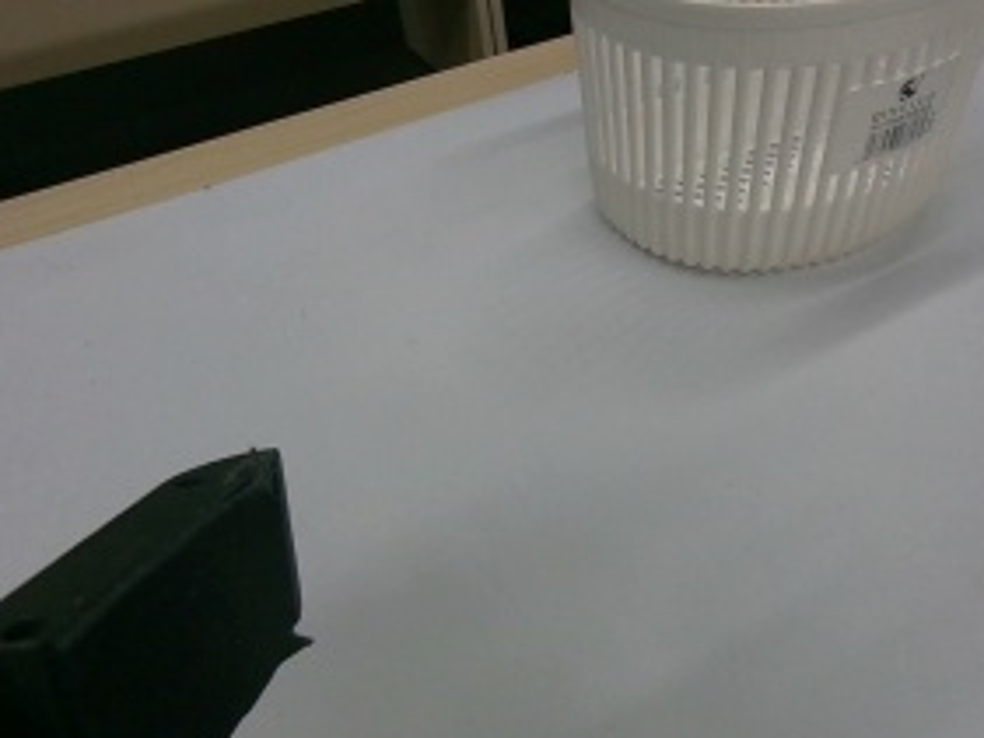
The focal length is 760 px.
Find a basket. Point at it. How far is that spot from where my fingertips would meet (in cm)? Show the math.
Where the fingertips would meet: pixel (670, 463), depth ≈ 11.2 cm
Basket: pixel (775, 106), depth ≈ 23.8 cm
Ahead = object depth − fingertip depth = 23.8 − 11.2 = 12.6 cm
Right of the fingertips ≈ 4.5 cm
Down from the fingertips ≈ -10.5 cm
Total distance = √(ahead² + right² + down²) = √(12.6² + 4.5² + (-10.5)²) = 17.0 cm
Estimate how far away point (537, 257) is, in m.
0.311
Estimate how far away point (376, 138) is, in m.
0.386
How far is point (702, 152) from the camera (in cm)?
25.6
